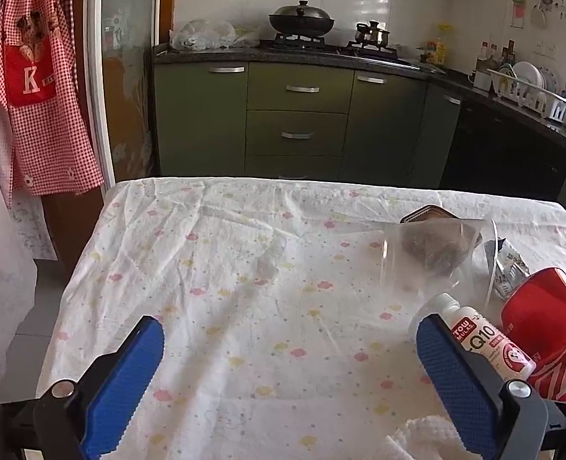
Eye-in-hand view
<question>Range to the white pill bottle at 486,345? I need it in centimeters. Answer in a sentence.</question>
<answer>Looking through the camera, the white pill bottle at 486,345 is about 15.1 cm away.</answer>
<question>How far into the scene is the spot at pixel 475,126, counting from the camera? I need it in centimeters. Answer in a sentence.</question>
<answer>The spot at pixel 475,126 sits 110.9 cm from the camera.</answer>
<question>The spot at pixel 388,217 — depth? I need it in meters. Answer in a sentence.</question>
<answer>The spot at pixel 388,217 lies at roughly 0.321 m from the camera.</answer>
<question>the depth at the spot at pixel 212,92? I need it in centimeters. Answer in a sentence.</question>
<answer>In camera coordinates, the spot at pixel 212,92 has a depth of 127.8 cm.</answer>
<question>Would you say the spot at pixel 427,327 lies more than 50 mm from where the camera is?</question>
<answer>yes</answer>
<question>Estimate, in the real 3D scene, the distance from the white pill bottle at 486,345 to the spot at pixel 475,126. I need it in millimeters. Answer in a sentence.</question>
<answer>The Euclidean distance from the white pill bottle at 486,345 to the spot at pixel 475,126 measures 1258 mm.</answer>
